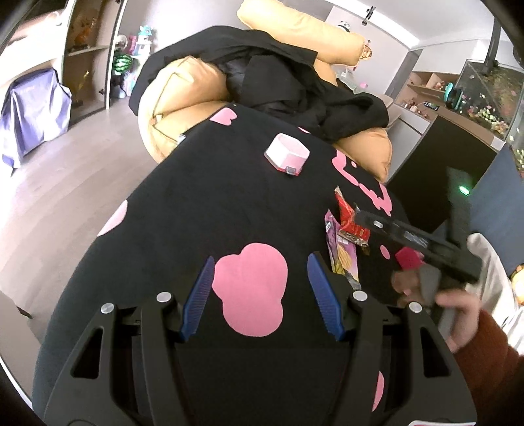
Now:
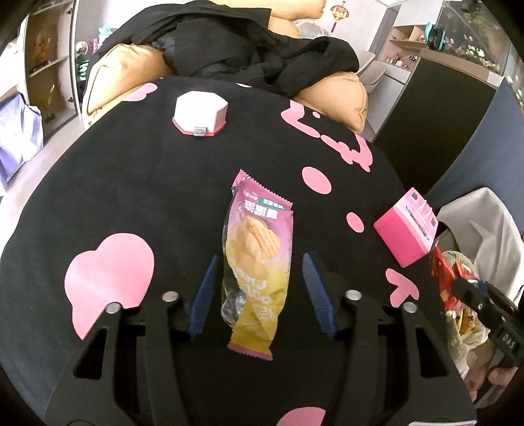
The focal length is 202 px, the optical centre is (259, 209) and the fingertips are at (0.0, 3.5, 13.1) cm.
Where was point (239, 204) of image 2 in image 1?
[333, 233]
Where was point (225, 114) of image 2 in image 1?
[305, 159]
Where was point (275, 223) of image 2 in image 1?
[347, 247]
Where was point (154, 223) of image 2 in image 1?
[280, 239]
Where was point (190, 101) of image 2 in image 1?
[284, 144]
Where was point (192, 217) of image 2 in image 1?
[303, 238]
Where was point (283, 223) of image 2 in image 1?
[352, 247]
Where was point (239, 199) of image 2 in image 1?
[333, 229]
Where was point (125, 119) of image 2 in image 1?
[223, 142]
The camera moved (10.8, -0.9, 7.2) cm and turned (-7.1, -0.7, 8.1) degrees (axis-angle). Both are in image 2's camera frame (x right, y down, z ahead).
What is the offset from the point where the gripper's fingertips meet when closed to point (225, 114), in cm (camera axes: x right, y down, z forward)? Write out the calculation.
Same point in image 1: (305, 159)
Lens distortion: too large to triangulate
Depth by eye ≈ 23.0 cm
Right of the camera ≈ -4.3 cm
Down from the camera ≈ -11.9 cm
Offset = (right, down, depth) − fingertips = (-4.3, -11.9, 23.0) − (0.0, 3.5, 13.1) = (-4.3, -15.4, 9.9) cm
Between the fingers? no
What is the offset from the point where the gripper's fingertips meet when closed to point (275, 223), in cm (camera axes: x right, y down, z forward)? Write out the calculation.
Same point in image 1: (347, 247)
Lens distortion: too large to triangulate
Depth by eye ≈ 15.8 cm
Right of the camera = (x − centre x) × depth ÷ focal length = (275 − 259) × 15.8 ÷ 202 = 1.3 cm
Down from the camera = (y − centre y) × depth ÷ focal length = (223 − 209) × 15.8 ÷ 202 = 1.1 cm
Offset = (right, down, depth) − fingertips = (1.3, 1.1, 15.8) − (0.0, 3.5, 13.1) = (1.3, -2.4, 2.7) cm
Between the fingers? no
